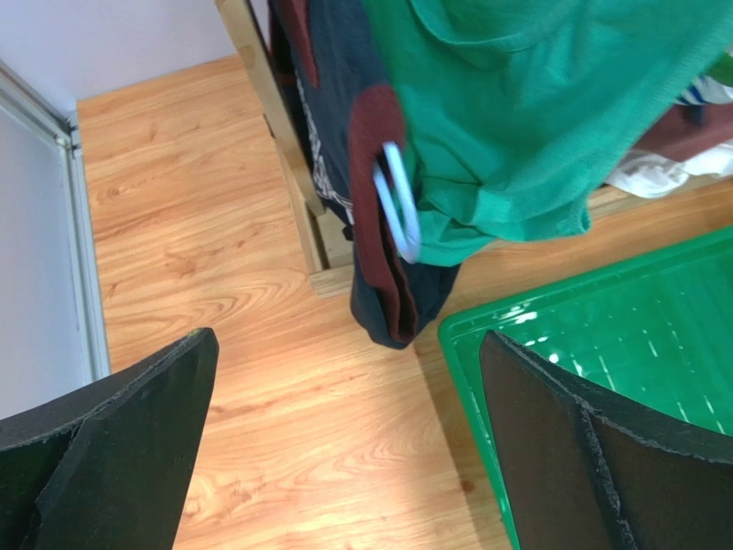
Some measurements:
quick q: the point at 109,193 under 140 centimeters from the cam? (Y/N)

Y

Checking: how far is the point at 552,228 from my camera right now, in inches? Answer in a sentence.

The estimated depth of the point at 552,228 from the camera is 15.1 inches.

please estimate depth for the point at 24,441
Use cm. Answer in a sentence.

The z-distance from the camera to the point at 24,441 is 6.4 centimeters.

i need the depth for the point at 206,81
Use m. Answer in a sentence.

The point at 206,81 lies at roughly 0.649 meters from the camera.

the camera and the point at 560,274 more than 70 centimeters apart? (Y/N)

N

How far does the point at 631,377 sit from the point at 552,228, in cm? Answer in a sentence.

A string stretched from the point at 552,228 to the point at 631,377 would measure 23.3 centimeters.

